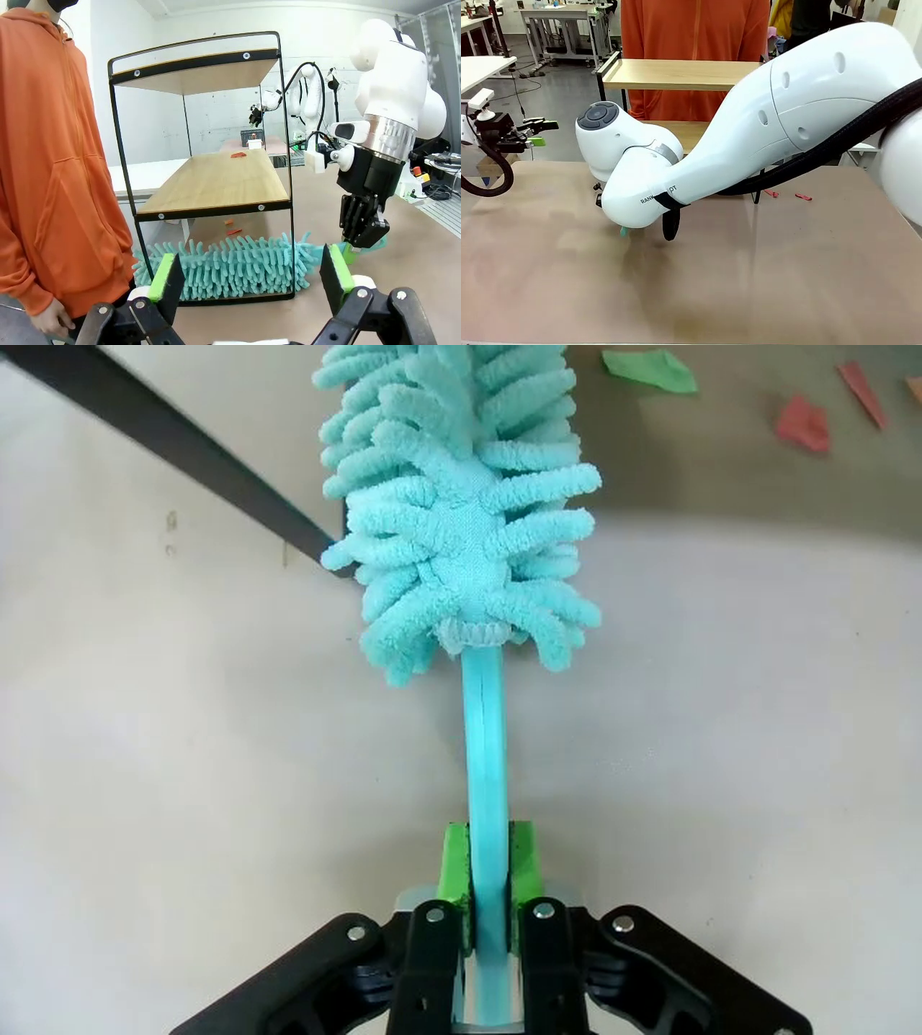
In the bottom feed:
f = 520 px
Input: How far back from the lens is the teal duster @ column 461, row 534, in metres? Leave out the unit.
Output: 0.108
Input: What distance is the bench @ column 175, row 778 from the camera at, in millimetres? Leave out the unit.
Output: 195
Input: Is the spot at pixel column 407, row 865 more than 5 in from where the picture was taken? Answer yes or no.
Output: Yes
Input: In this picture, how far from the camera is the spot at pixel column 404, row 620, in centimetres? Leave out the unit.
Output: 11.1
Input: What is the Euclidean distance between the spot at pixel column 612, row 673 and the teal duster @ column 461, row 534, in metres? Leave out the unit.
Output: 0.095
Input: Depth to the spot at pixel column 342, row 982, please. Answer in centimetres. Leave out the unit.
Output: 9.3
